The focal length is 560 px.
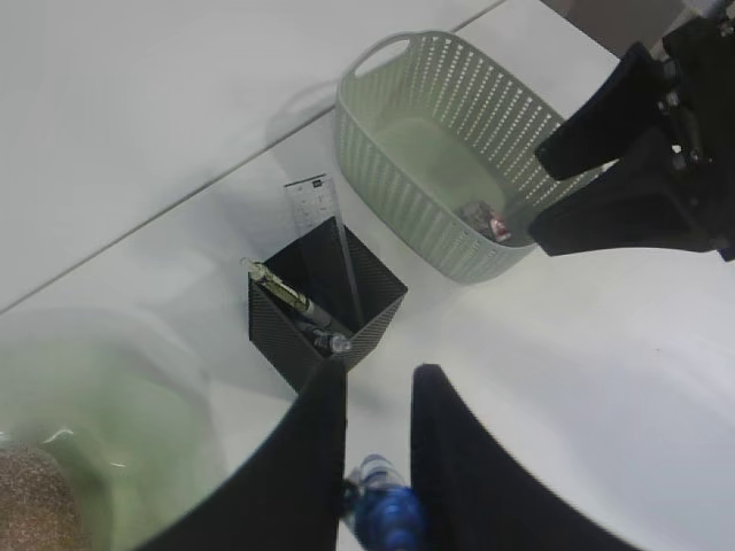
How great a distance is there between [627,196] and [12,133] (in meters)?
0.486

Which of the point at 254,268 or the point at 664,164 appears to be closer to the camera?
the point at 664,164

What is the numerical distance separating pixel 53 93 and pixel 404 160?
1.064 feet

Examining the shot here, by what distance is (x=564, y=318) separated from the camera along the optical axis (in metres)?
0.498

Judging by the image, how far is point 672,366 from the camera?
19.44 inches

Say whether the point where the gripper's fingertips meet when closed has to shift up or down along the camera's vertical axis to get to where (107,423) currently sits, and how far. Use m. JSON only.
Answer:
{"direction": "down", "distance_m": 0.077}

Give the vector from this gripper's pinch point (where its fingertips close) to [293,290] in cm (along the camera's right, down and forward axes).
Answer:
(-4.9, -1.0, 23.0)

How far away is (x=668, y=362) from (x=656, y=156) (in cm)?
33.6

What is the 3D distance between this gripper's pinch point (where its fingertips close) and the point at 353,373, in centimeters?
32.2

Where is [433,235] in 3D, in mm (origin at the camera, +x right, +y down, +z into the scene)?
(52, -16, 449)

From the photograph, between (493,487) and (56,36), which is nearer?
(493,487)

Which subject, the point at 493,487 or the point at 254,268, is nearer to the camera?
the point at 493,487

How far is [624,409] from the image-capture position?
18.32 inches

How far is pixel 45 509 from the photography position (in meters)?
0.301

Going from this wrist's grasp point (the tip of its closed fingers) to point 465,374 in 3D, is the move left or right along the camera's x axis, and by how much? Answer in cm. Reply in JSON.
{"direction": "right", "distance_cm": 7.6}

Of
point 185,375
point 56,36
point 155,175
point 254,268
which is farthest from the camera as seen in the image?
point 56,36

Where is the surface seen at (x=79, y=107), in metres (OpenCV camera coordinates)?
(-0.258, -0.134, 0.510)

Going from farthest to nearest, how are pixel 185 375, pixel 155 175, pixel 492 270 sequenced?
pixel 155 175
pixel 492 270
pixel 185 375

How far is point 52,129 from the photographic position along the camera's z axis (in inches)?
19.43

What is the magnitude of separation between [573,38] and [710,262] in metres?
0.316

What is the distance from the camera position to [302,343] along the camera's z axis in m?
0.337

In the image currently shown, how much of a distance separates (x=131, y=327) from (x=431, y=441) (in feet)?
1.252

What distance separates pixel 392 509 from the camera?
0.092m

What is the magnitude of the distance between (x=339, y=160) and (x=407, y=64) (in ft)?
0.364

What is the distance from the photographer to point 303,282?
0.407 metres

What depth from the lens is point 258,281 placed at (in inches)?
13.26

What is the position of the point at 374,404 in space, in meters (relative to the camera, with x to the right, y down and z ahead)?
(0.005, 0.112, 0.428)
